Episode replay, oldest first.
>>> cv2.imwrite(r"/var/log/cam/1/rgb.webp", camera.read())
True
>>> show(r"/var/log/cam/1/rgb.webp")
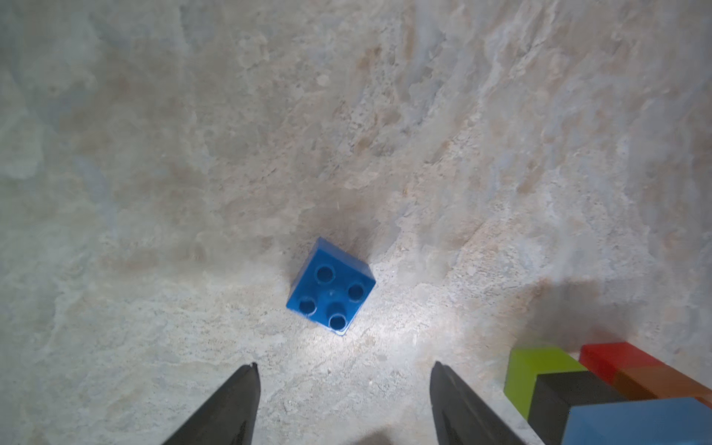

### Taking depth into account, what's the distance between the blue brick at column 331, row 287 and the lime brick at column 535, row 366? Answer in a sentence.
A string stretched from the blue brick at column 331, row 287 to the lime brick at column 535, row 366 would measure 0.12 m.

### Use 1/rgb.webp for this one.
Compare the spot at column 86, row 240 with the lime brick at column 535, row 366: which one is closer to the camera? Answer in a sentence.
Comparing the spot at column 86, row 240 with the lime brick at column 535, row 366, the nearer to the camera is the spot at column 86, row 240.

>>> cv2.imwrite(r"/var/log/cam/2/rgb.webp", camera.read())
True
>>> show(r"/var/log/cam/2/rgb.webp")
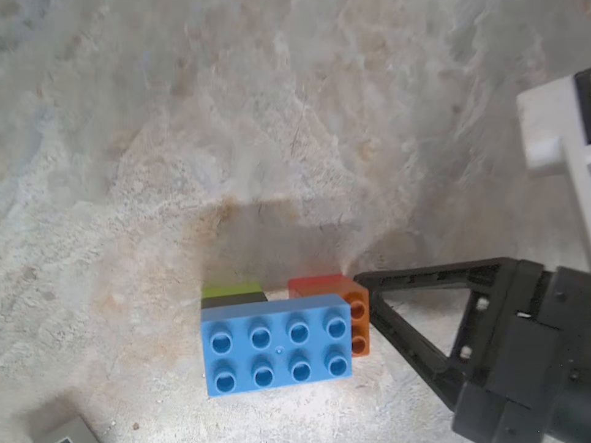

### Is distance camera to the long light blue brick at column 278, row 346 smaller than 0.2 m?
yes

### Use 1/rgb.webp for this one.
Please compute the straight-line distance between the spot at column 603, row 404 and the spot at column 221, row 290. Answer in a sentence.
Measured point to point, the spot at column 603, row 404 and the spot at column 221, row 290 are 0.19 m apart.

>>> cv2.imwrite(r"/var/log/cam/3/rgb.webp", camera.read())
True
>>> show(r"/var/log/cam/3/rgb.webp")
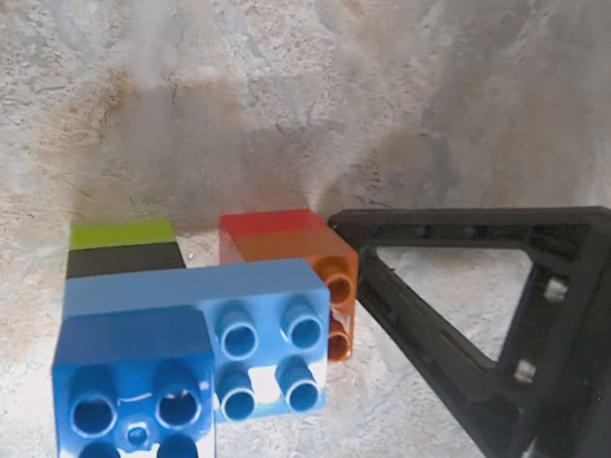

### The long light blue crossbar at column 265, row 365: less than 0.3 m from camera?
yes

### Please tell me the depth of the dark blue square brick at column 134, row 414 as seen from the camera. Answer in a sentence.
In this image, the depth of the dark blue square brick at column 134, row 414 is roughly 0.12 m.

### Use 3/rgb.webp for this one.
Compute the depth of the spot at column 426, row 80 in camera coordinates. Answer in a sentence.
Measured from the camera, the spot at column 426, row 80 is 0.20 m away.

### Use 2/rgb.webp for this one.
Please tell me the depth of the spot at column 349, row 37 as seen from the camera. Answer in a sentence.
Relative to the camera, the spot at column 349, row 37 sits at a depth of 0.22 m.

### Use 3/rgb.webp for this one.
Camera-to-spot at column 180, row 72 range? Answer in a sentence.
The range from the camera to the spot at column 180, row 72 is 0.17 m.

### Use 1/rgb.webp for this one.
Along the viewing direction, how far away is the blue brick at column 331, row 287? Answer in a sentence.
As far as I can tell, the blue brick at column 331, row 287 is 0.11 m from the camera.

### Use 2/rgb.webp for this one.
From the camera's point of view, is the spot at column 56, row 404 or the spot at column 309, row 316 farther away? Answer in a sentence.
Of the spot at column 309, row 316 and the spot at column 56, row 404, the one with the larger depth is the spot at column 56, row 404.

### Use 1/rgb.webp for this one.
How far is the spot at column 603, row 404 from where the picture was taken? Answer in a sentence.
The spot at column 603, row 404 lies at roughly 0.12 m from the camera.

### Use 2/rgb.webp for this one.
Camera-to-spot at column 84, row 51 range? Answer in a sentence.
The range from the camera to the spot at column 84, row 51 is 0.19 m.

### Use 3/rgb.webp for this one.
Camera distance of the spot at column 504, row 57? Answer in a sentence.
From where the picture was taken, the spot at column 504, row 57 is about 0.21 m away.

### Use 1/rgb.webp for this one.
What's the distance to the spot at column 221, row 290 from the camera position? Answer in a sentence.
From the lens, the spot at column 221, row 290 is about 0.12 m away.

